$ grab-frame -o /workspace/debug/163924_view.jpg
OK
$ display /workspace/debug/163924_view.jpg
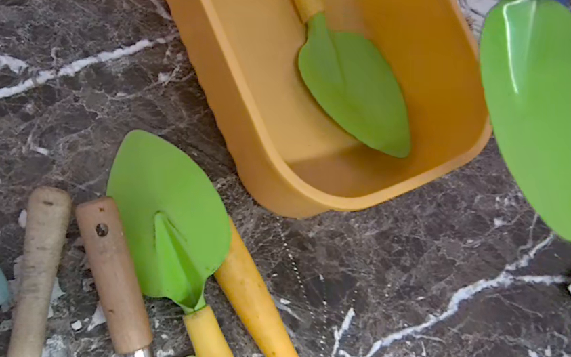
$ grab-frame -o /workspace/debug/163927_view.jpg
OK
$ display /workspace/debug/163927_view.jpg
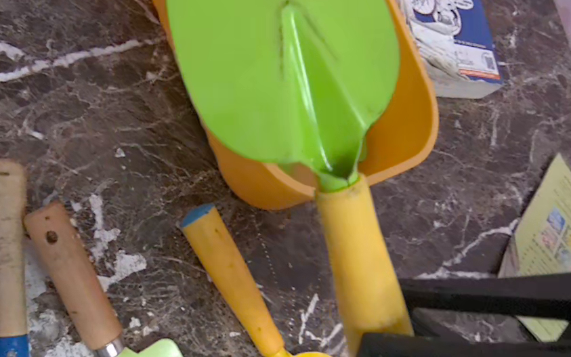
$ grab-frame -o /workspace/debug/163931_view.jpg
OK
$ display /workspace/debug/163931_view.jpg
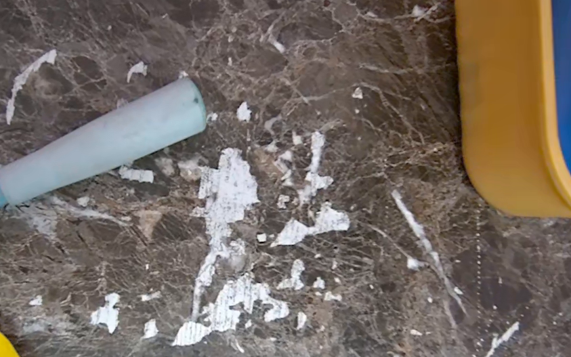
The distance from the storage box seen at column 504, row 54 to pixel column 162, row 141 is 18.1 cm.
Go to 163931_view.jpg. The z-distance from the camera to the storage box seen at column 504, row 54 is 27.7 cm.
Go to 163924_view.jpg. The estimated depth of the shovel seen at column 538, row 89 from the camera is 24.3 cm.
